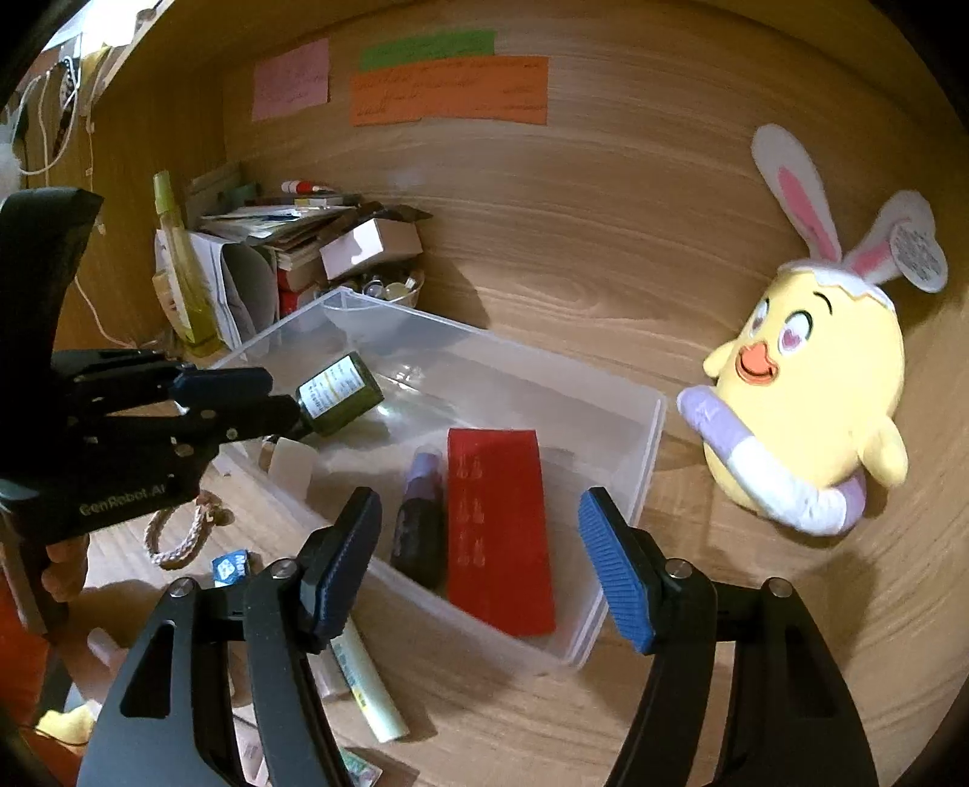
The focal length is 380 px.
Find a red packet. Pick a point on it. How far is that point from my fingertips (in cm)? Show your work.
Where the fingertips would meet: pixel (480, 505), depth ≈ 12.9 cm
Red packet: pixel (499, 572), depth ≈ 17.7 cm
Ahead = object depth - fingertip depth = 17.7 - 12.9 = 4.8 cm
Right of the fingertips ≈ 1.0 cm
Down from the fingertips ≈ 5.0 cm
Straight-line distance = sqrt(ahead^2 + right^2 + down^2) = sqrt(4.8^2 + 1.0^2 + 5.0^2) = 7.0 cm
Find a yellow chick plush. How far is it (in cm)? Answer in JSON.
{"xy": [799, 408], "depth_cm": 14.8}
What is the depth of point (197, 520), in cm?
19.2
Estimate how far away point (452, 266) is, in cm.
35.8
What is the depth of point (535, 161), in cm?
26.4
